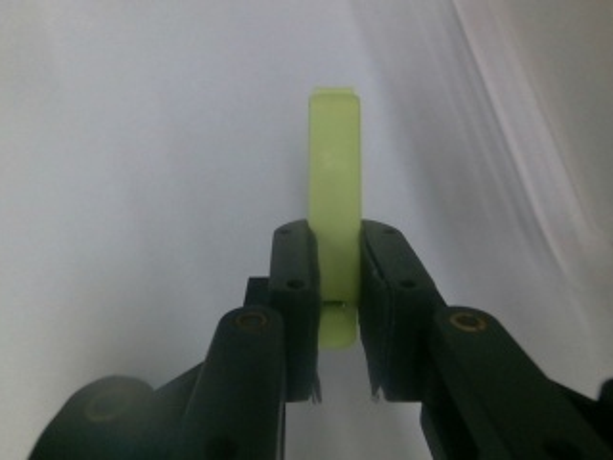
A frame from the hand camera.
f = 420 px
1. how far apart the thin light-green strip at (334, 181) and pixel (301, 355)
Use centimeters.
3.5
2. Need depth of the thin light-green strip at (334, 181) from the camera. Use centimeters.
8.5
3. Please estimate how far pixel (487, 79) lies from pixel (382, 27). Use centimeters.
4.5
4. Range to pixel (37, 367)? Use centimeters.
15.8
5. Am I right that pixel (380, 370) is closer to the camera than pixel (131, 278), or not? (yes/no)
Yes
